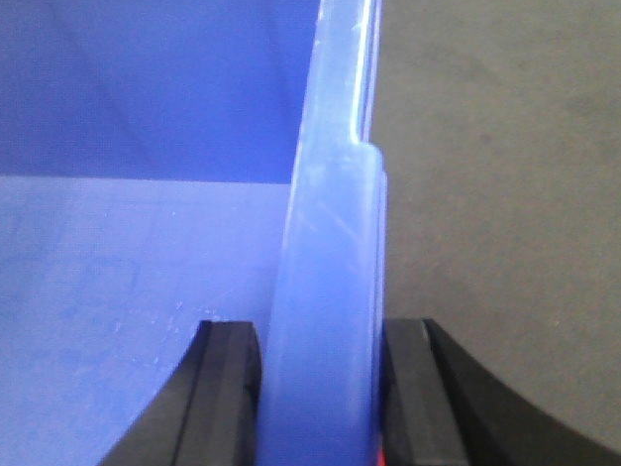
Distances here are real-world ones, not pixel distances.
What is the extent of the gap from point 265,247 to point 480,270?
28.5 cm

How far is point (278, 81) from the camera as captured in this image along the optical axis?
247 millimetres

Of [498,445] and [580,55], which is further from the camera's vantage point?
[580,55]

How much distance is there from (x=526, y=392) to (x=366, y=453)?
1.363 ft

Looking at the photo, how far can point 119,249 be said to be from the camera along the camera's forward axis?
317 mm

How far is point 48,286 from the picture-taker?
312mm

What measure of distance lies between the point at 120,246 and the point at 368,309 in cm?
25.4

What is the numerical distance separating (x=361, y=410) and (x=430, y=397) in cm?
1.5

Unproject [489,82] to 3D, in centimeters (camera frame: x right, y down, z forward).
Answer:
(24.2, -20.3, 66.0)

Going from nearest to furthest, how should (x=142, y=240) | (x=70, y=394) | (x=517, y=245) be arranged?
1. (x=70, y=394)
2. (x=142, y=240)
3. (x=517, y=245)

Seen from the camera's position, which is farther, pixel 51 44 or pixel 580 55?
pixel 580 55

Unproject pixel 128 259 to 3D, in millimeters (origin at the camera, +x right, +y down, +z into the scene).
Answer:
(-116, 17, 313)

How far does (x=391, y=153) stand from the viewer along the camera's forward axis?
0.630 m

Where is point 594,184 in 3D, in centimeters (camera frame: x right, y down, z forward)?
(33.4, -5.7, 57.9)

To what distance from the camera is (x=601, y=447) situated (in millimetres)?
67

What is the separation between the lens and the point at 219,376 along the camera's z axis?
0.092 meters

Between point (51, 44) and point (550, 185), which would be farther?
point (550, 185)

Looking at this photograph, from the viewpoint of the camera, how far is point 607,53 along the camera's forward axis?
0.714 m

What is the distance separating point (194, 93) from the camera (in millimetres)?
257

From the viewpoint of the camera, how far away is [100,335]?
0.292m

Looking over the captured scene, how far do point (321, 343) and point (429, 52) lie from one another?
2.294ft

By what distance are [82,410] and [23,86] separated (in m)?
0.178

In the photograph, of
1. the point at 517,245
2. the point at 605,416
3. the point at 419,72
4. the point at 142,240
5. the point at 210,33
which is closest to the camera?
the point at 210,33
